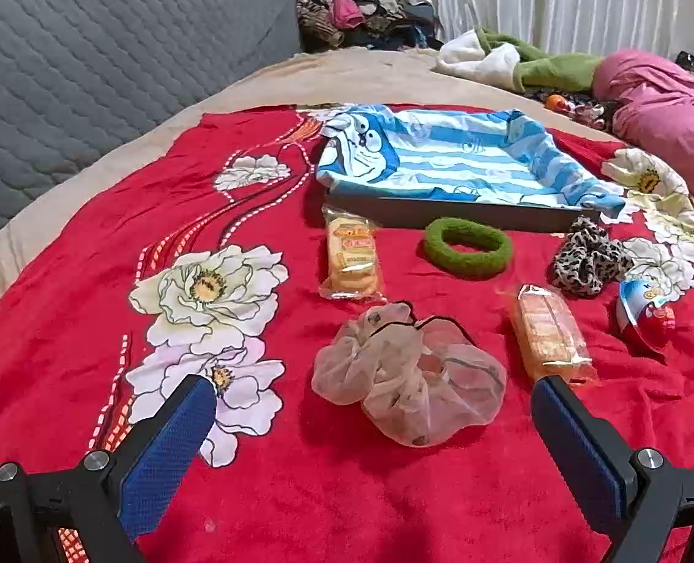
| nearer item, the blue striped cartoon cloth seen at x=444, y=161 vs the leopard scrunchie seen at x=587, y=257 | the leopard scrunchie |
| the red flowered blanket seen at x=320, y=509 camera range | 16.4 cm |
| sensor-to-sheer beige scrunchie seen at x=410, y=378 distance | 17.3 cm |
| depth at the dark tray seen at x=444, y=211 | 35.3 cm |
